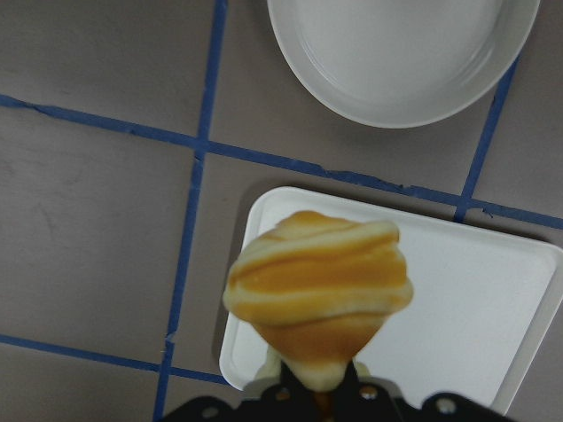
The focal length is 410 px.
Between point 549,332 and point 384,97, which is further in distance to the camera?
point 549,332

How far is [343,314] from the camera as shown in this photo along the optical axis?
124 millimetres

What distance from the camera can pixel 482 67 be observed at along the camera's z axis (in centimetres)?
34.1

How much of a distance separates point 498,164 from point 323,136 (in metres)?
0.163

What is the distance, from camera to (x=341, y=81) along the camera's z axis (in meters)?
0.347

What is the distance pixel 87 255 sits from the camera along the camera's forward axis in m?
0.400

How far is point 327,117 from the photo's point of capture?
36.2cm

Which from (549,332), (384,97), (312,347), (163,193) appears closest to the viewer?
(312,347)

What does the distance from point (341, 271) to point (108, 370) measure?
0.402 m

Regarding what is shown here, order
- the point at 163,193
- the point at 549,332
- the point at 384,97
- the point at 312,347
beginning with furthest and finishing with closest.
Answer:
the point at 549,332 > the point at 163,193 > the point at 384,97 > the point at 312,347

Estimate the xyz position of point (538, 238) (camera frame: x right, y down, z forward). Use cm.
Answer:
(24.9, 2.7, 39.8)

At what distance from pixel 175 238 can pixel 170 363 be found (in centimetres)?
14.3

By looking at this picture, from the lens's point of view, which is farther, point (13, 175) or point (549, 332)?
point (549, 332)

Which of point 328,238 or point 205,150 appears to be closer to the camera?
point 328,238

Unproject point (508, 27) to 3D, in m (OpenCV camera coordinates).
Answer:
(0.184, -0.149, 0.332)

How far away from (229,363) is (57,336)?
0.593 feet

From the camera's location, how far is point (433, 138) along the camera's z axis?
14.49 inches

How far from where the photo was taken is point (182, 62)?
348 mm

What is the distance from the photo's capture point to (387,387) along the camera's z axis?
0.388ft

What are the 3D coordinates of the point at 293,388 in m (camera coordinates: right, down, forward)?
(0.003, 0.051, 0.118)

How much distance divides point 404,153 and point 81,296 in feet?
1.127

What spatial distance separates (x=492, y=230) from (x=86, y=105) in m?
0.389

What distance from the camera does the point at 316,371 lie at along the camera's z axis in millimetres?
120
